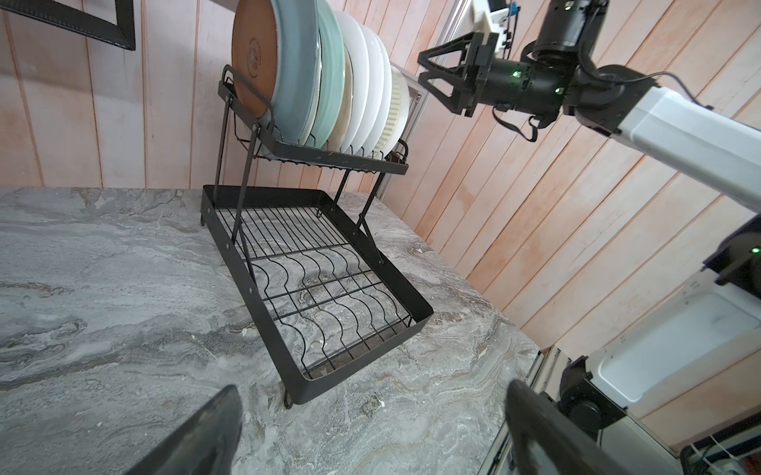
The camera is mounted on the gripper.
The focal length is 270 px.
I want to know the distance between the gripper fingertips and the black dish rack near (367, 355).
11.8 in.
